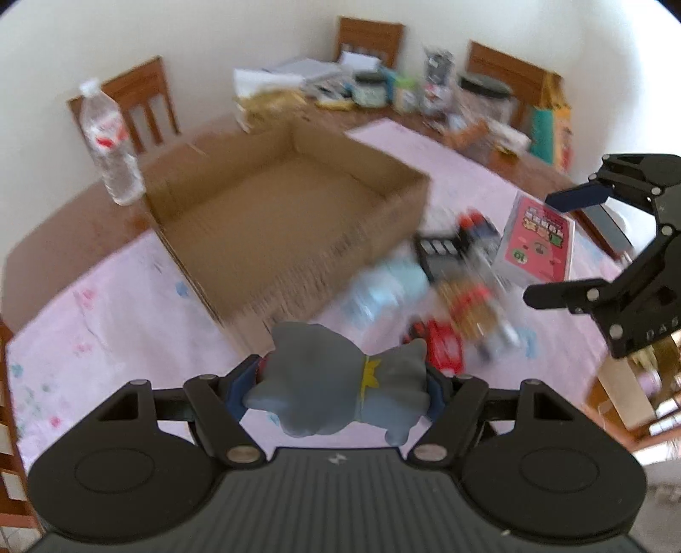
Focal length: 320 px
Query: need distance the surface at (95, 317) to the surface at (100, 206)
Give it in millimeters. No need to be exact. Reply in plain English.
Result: About 266 millimeters apart.
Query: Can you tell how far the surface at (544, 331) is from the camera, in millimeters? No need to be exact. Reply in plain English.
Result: About 279 millimeters from the camera.
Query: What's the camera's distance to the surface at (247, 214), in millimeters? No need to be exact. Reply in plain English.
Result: It's 372 millimeters away.
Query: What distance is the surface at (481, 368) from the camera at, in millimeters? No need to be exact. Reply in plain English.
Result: That's 260 millimeters.
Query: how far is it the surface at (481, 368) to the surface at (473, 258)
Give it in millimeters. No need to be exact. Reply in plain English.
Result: Somewhere around 114 millimeters.
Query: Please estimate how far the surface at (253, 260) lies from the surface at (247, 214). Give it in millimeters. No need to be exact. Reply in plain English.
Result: roughly 81 millimeters
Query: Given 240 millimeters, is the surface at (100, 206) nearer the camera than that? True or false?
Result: false
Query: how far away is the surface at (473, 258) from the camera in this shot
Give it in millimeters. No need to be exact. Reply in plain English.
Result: 307 millimeters, roughly.
